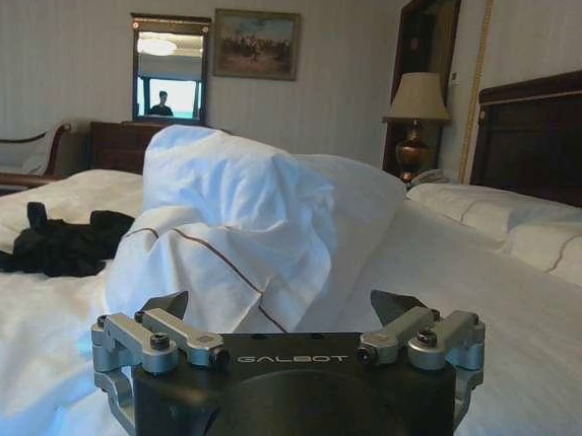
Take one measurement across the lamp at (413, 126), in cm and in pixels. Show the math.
Real size ≈ 61.4 cm
Opposite edges: (398, 162), (436, 73)
Size in pixels = √((436 − 398)² + (162 − 73)²) = 97 px
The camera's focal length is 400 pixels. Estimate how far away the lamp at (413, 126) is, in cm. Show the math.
Depth = focal length × real size ÷ size in pixels = 400 × 61.4 ÷ 97 = 253.2 cm
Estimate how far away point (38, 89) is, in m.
3.841
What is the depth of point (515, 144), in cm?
191.8
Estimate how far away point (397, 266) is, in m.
0.994
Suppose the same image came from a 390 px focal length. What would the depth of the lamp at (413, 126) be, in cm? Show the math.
Depth = focal length × real size ÷ size in pixels = 390 × 61.4 ÷ 97 = 246.9 cm
